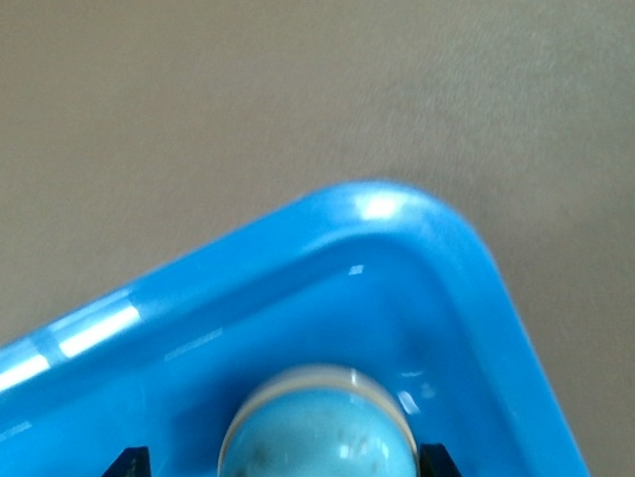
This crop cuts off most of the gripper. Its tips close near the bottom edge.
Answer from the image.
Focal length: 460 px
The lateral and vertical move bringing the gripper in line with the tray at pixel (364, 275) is 2.6cm right and 6.5cm up.
